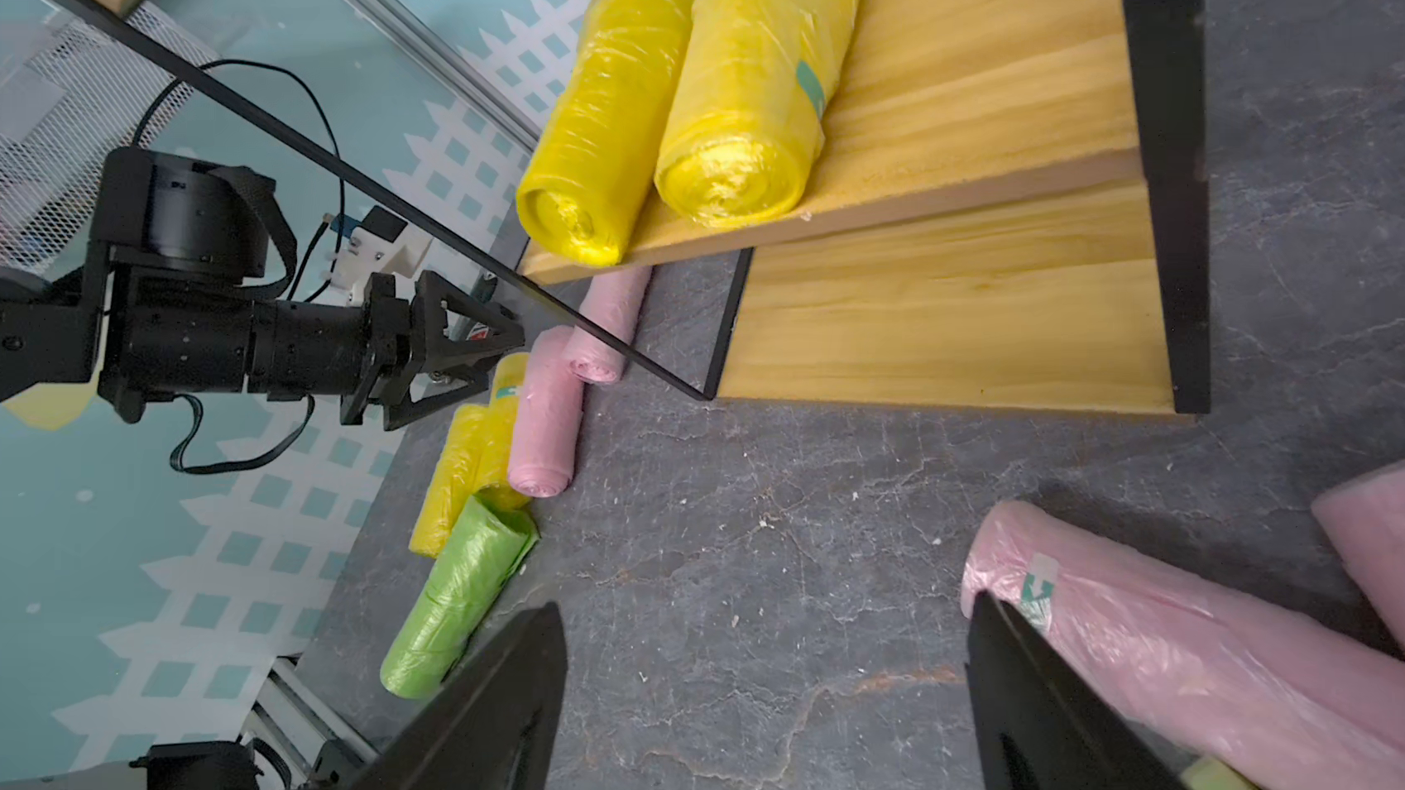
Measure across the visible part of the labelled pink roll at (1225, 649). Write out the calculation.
Physical size ~ 5.2 cm
Edges: (1175, 741), (1254, 598)
Size in the image = sqrt((1254 - 1175)**2 + (741 - 598)**2) = 163 px
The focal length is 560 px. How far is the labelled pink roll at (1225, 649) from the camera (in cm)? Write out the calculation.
Distance = focal length * physical size / size in the image = 560 * 5.2 / 163 = 17.9 cm
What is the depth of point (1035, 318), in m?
0.30
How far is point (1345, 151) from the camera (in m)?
0.26
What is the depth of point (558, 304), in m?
0.31
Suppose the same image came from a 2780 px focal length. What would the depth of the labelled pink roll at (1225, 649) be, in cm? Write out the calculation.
Distance = focal length * physical size / size in the image = 2780 * 5.2 / 163 = 88.7 cm
